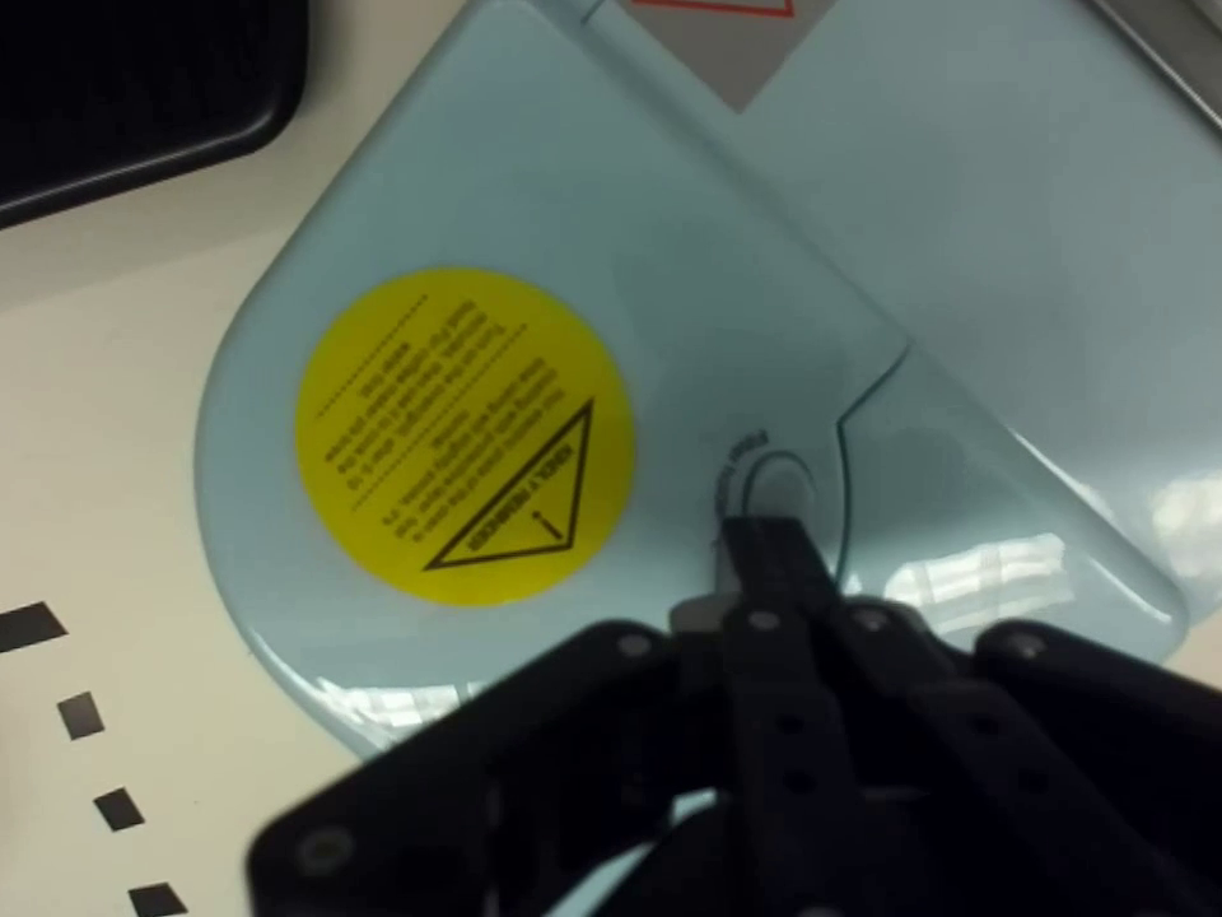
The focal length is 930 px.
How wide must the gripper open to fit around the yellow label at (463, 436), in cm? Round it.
7 centimeters
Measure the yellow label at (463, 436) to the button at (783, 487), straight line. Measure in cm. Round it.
6 centimeters
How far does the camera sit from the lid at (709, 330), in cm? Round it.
17 centimeters
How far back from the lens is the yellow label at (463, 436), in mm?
180 millimeters
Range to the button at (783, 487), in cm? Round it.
18 centimeters
